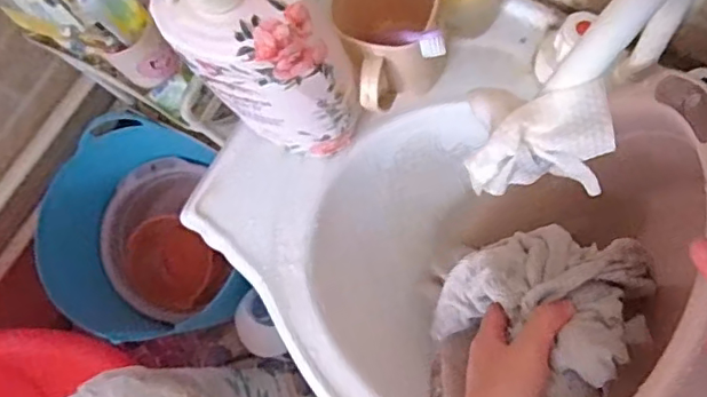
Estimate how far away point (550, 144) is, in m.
0.308
